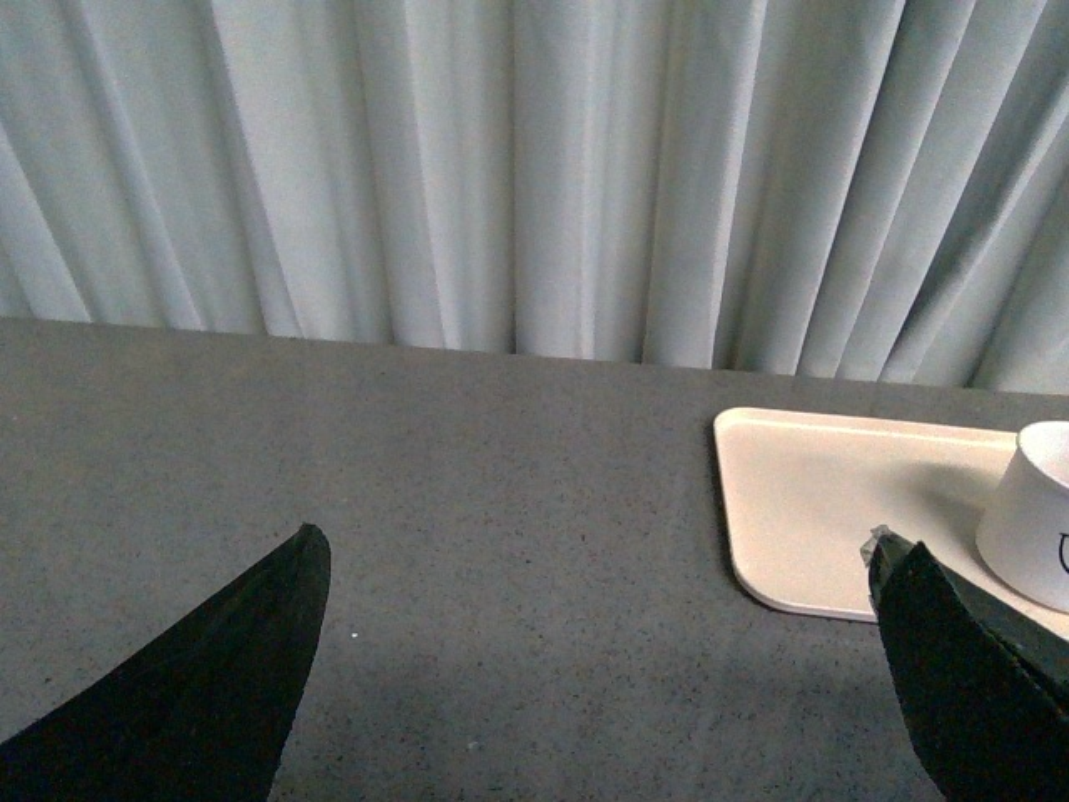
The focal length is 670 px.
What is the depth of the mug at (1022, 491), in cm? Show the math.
Real size ≈ 9.9 cm
Endpoints: (1022, 430), (1022, 595)
Apparent size = 595 - 430 = 165 px
Depth = focal length · real size / apparent size = 670 · 9.9 / 165 = 40.2 cm
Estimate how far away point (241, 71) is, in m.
0.539
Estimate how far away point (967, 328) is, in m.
0.632
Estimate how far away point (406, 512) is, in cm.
46.7
